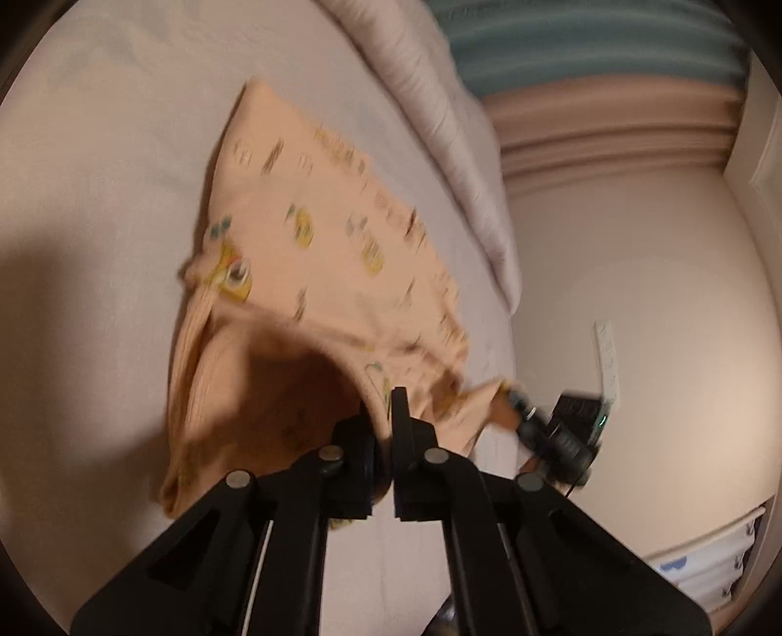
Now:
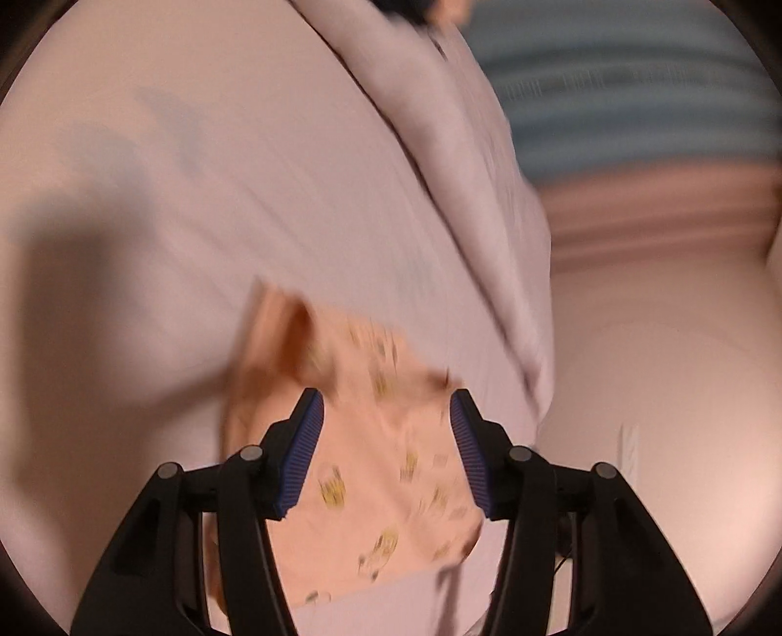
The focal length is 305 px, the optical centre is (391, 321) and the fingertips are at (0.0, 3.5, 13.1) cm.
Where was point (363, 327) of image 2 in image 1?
[333, 136]
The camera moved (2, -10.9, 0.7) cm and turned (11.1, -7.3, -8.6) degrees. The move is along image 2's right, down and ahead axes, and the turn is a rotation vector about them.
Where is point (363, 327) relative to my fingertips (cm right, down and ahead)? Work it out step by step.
In image 1: (333, 136)
Lens distortion: too large to triangulate
Depth ≈ 22.7 cm
Right of the camera = (x − centre x) × depth ÷ focal length = (363 − 391) × 22.7 ÷ 305 = -2.1 cm
Down from the camera = (y − centre y) × depth ÷ focal length = (327 − 321) × 22.7 ÷ 305 = 0.4 cm
Offset = (right, down, depth) − fingertips = (-2.1, 0.4, 22.7) − (0.0, 3.5, 13.1) = (-2.1, -3.1, 9.6) cm
Would the fingertips close on that exact spot? no
